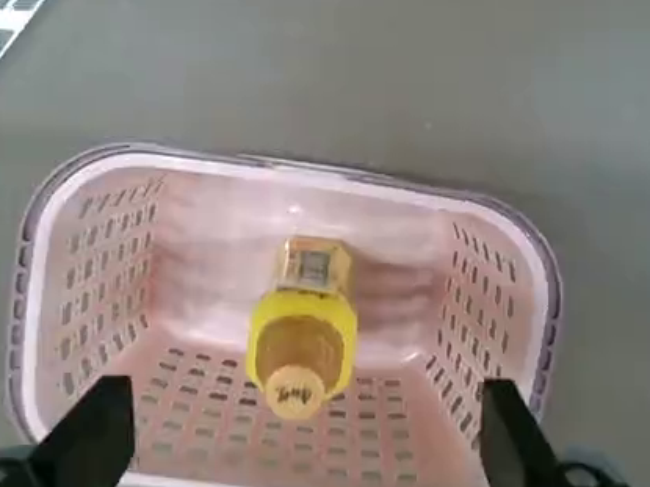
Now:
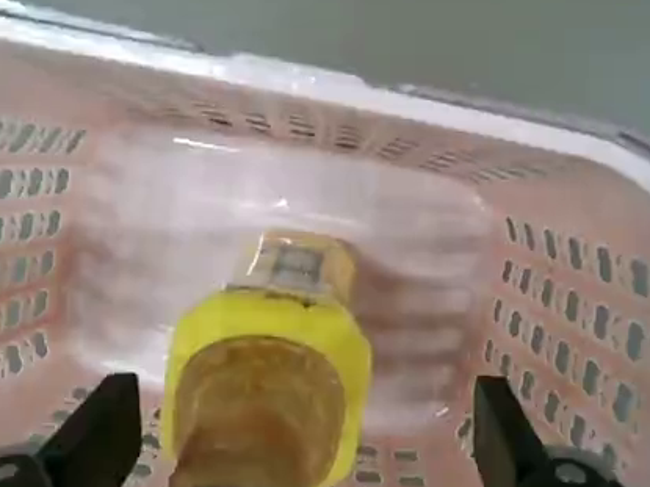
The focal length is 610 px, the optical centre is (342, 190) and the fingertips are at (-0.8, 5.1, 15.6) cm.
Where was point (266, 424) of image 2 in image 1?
[305, 358]
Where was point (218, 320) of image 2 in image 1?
[275, 307]
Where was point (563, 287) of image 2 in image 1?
[482, 272]
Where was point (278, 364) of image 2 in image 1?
[308, 328]
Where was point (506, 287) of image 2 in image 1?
[454, 269]
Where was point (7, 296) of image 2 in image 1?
[126, 291]
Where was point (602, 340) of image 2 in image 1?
[497, 306]
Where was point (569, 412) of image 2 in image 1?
[483, 348]
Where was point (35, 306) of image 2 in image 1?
[139, 295]
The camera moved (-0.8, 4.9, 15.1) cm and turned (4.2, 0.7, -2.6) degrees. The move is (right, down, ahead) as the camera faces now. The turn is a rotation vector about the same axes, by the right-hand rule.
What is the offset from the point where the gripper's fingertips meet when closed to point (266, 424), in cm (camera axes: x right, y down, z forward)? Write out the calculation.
In image 1: (305, 358)
Lens distortion: small
Without the rotation = (305, 358) rotated by (-4.2, -0.7, 2.6) degrees = (288, 405)
Parallax in x = 288 - 266 = 22 px
Pixels from centre = 288 - 342 = -54 px
Depth = (focal length × move right - pixels from centre × move ahead) / parallax = (610 × (-0.8) - (-54) × 15.1) / 22 = (-488 - (-815.4)) / 22 = 327.4 / 22 = 14.9 cm
Right of the camera = (x - centre x) × depth / focal length = (266 - 342) × 14.9 / 610 = -1.9 cm
Down from the camera = (y - centre y) × depth / focal length = (424 - 190) × 14.9 / 610 = 5.7 cm
From the fingertips = (right, down, depth) - fingertips = (-1.9, 5.7, 14.9) - (-0.8, 5.1, 15.6) = (-1.1, 0.6, -0.7) cm
Between the fingers? yes
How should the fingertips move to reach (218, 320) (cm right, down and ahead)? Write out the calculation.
In image 1: (275, 307)
Lens distortion: small
Without the rotation = (275, 307) rotated by (-4.2, -0.7, 2.6) degrees = (260, 351)
Parallax in x = 260 - 218 = 42 px
Pixels from centre = 260 - 342 = -82 px
Depth = (focal length × move right - pixels from centre × move ahead) / parallax = (610 × (-0.8) - (-82) × 15.1) / 42 = (-488 - (-1238.2)) / 42 = 750.2 / 42 = 17.9 cm
Right of the camera = (x - centre x) × depth / focal length = (218 - 342) × 17.9 / 610 = -3.6 cm
Down from the camera = (y - centre y) × depth / focal length = (320 - 190) × 17.9 / 610 = 3.8 cm
From the fingertips = (right, down, depth) - fingertips = (-3.6, 3.8, 17.9) - (-0.8, 5.1, 15.6) = (-2.8, -1.3, 2.3) cm
Between the fingers? no
